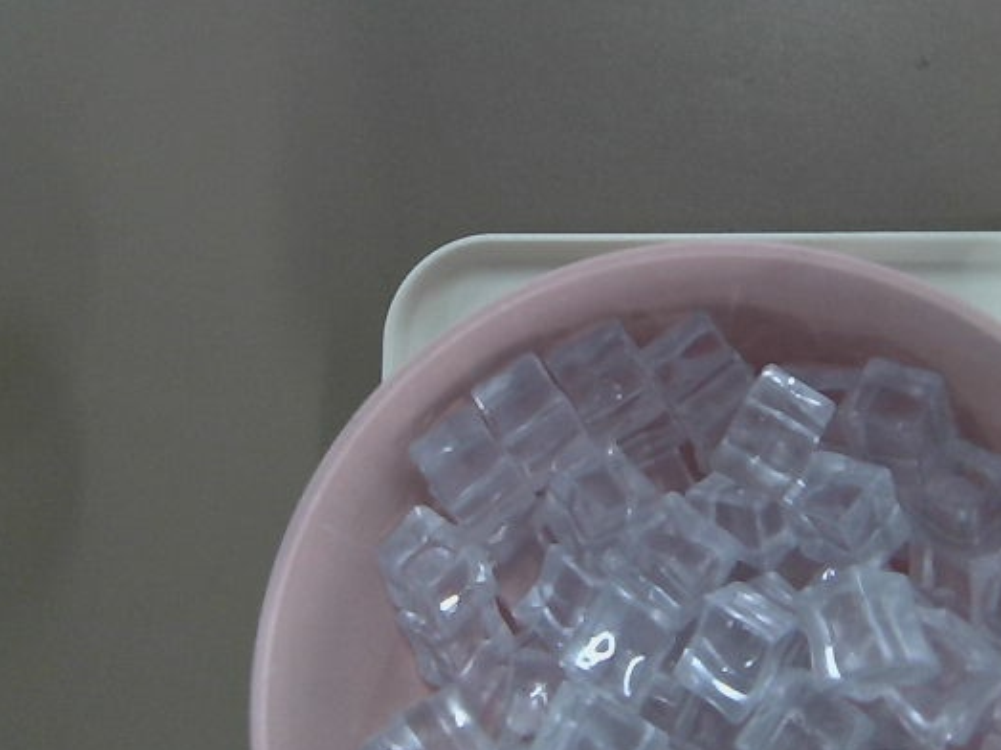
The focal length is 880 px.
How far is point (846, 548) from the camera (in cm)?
21.5
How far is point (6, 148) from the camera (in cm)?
31.8
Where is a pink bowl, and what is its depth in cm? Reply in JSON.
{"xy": [330, 668], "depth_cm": 21.2}
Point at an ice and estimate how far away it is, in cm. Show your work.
Pixel: (850, 519)
Edges: (842, 455), (853, 564)
Size in the image = √((853 - 842)² + (564 - 455)²) = 110 px
True size ≈ 2.6 cm
Distance = focal length · true size / size in the image = 880 · 2.6 / 110 = 20.8 cm
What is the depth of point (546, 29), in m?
0.30
